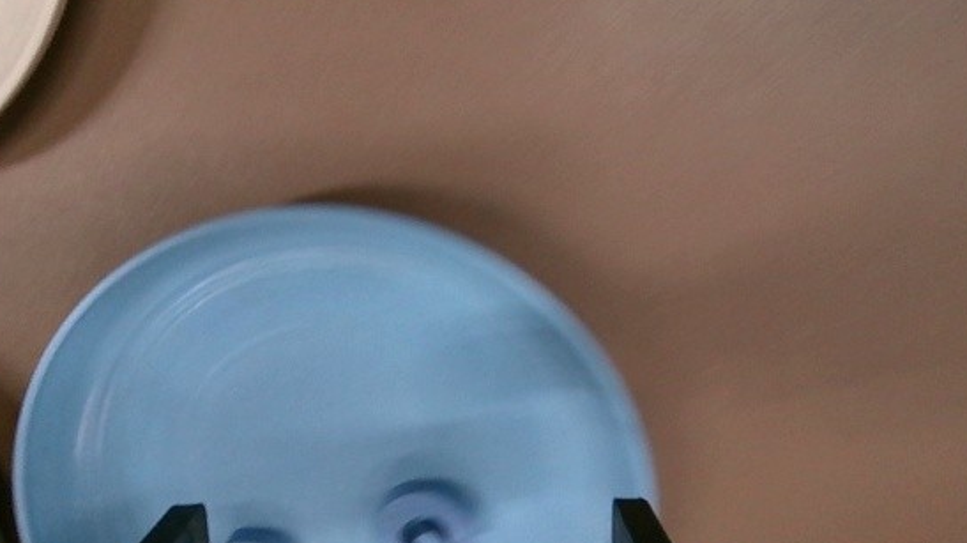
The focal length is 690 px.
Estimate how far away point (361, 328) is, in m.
0.213
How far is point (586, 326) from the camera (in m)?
0.211
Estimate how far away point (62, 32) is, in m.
0.205
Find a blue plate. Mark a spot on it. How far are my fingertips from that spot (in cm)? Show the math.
Where the fingertips would meet: pixel (413, 510), depth: about 16.4 cm
Blue plate: pixel (405, 439), depth: about 22.1 cm
Ahead = object depth - fingertip depth = 22.1 - 16.4 = 5.7 cm
Right of the fingertips: about -0.6 cm
Down from the fingertips: about -0.2 cm
Total distance = sqrt(ahead^2 + right^2 + down^2) = sqrt(5.7^2 + (-0.6)^2 + (-0.2)^2) = 5.7 cm
